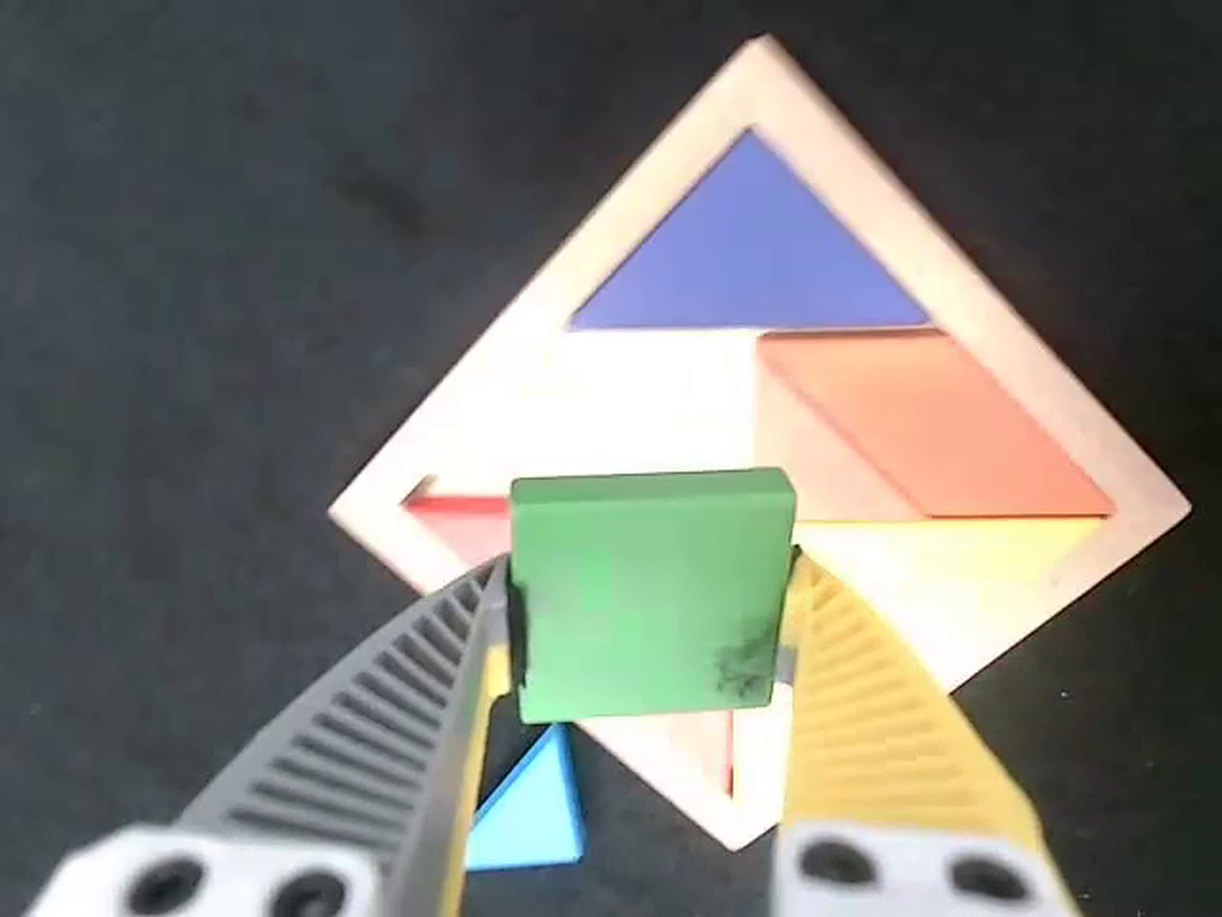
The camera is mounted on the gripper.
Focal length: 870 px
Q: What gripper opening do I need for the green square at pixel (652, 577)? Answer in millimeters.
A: 36
